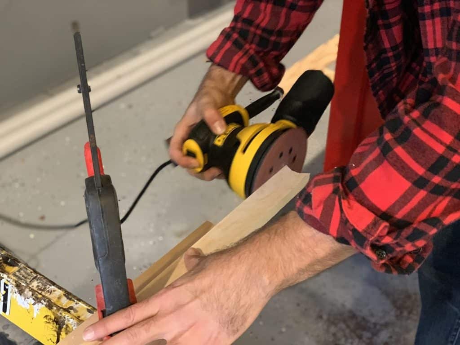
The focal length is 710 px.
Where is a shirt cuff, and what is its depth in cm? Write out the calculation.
Pixel: (358, 225)
Opposite edges: (304, 188), (419, 266)
Size in pixels = √((419 − 304)² + (266 − 188)²) = 139 px
Actual size ≈ 16.7 cm
Distance from the camera = focal length × actual size / size in pixels = 710 × 16.7 / 139 = 85.3 cm
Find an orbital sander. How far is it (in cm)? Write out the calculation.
Pixel: (263, 139)
Opposite edges: (195, 171), (333, 91)
Size in pixels = √((333 − 195)² + (171 − 91)²) = 160 px
Actual size ≈ 24.4 cm
Distance from the camera = focal length × actual size / size in pixels = 710 × 24.4 / 160 = 108.3 cm
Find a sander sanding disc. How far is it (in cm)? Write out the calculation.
Pixel: (282, 156)
Opposite edges: (250, 188), (305, 133)
Size in pixels = √((305 − 250)² + (188 − 133)²) = 78 px
Actual size ≈ 11.8 cm
Distance from the camera = focal length × actual size / size in pixels = 710 × 11.8 / 78 = 107.4 cm
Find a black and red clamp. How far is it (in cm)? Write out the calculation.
Pixel: (103, 216)
Opposite edges: (76, 32), (117, 310)
Size in pixels = √((117 − 76)² + (310 − 32)²) = 281 px
Actual size ≈ 32.8 cm
Distance from the camera = focal length × actual size / size in pixels = 710 × 32.8 / 281 = 82.9 cm
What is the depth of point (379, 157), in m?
0.850
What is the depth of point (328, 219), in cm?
86.4
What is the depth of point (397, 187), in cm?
84.0
